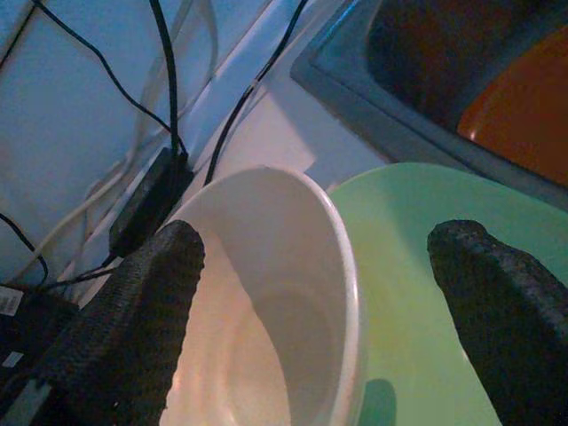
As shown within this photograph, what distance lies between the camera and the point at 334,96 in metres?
0.277

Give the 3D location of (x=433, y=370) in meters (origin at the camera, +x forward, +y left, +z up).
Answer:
(0.138, -0.057, -0.058)

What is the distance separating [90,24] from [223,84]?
13.1cm

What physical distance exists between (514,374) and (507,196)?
8.6cm

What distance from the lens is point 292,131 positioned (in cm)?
29.7

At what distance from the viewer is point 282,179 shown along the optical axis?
5.84 inches

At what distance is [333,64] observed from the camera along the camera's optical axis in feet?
0.984

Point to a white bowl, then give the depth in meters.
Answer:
[266,301], 0.189 meters

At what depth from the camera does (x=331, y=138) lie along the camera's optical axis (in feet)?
0.841

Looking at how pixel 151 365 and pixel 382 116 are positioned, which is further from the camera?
pixel 382 116

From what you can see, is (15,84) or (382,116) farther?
(15,84)

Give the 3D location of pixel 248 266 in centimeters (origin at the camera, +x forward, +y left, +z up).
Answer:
(19.0, 1.9, -2.6)

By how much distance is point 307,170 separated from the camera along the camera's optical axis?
0.853 ft

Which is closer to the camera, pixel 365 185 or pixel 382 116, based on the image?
pixel 365 185

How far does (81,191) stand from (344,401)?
1.374ft

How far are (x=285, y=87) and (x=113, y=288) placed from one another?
0.999ft

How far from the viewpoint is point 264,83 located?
37.5 cm

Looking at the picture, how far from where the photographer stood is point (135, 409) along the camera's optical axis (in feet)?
0.218
